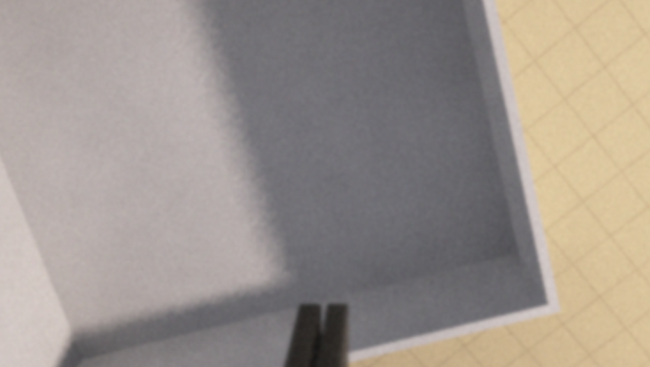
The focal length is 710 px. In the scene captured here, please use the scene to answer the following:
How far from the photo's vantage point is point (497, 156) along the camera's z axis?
29.4 centimetres

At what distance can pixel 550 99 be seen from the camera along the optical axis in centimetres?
28.9

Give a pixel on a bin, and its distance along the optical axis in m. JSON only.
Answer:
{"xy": [214, 134], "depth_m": 0.300}

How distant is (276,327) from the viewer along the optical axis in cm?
30.2

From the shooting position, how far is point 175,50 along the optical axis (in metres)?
0.293

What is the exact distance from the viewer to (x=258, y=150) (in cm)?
30.1

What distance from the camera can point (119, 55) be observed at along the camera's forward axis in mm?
295
